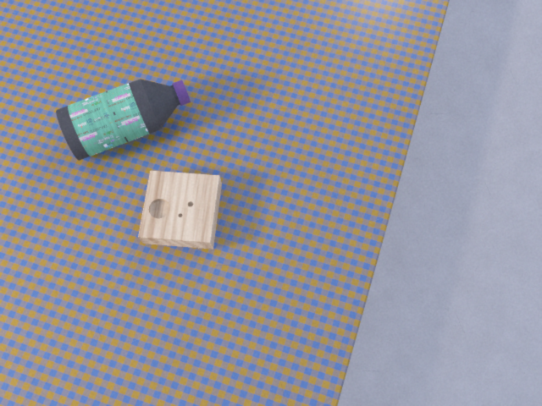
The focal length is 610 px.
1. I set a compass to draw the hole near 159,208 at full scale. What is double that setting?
2.5 centimeters
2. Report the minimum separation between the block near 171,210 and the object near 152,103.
5.0 centimeters
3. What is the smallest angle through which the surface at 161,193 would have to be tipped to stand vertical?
90 degrees
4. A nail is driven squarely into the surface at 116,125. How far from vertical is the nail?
49 degrees
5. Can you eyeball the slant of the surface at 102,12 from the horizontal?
0 degrees
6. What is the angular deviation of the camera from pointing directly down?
22 degrees
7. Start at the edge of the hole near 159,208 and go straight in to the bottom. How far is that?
0.7 centimeters
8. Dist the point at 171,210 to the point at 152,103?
13.2 centimeters
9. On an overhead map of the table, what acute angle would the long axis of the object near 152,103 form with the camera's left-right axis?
23 degrees
